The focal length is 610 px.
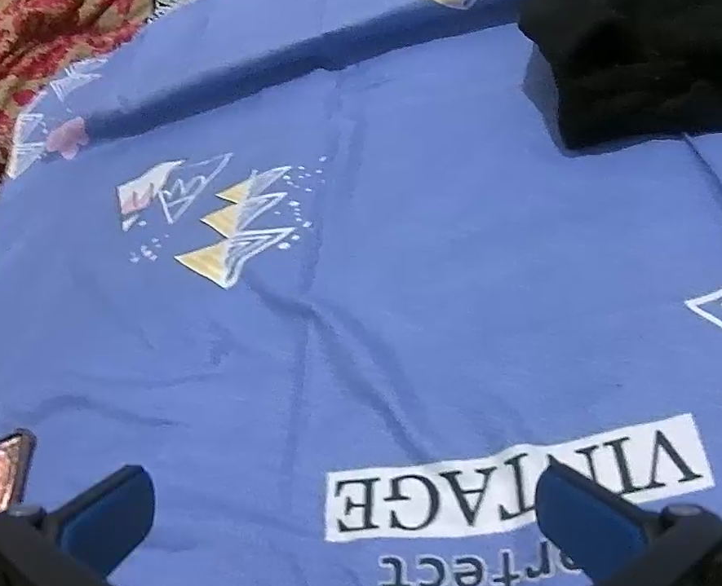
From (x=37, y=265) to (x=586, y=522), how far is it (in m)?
0.57

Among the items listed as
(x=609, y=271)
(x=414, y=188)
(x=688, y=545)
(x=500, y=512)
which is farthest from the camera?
(x=414, y=188)

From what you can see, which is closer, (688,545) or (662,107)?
(688,545)

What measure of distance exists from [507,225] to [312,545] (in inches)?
8.39

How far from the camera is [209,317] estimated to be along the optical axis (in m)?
0.38

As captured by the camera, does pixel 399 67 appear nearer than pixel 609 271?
No

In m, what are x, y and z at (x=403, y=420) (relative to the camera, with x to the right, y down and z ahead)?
(0.020, 0.060, 0.282)

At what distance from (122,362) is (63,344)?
0.273ft

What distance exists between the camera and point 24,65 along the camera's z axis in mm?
778

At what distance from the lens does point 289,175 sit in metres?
0.47

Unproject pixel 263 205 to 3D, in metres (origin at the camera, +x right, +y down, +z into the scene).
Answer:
(-0.073, -0.065, 0.447)

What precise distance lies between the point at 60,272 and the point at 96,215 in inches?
3.34

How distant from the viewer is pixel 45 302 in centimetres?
48.5

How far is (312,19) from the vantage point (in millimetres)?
590

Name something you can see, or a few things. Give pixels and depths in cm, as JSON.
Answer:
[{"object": "blue bedsheet", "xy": [418, 259], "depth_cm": 35.7}, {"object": "pants", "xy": [684, 46], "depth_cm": 32.7}]

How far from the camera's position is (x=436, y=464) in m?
0.26

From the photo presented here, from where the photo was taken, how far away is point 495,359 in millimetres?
290

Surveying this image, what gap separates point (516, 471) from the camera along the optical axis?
0.24 metres
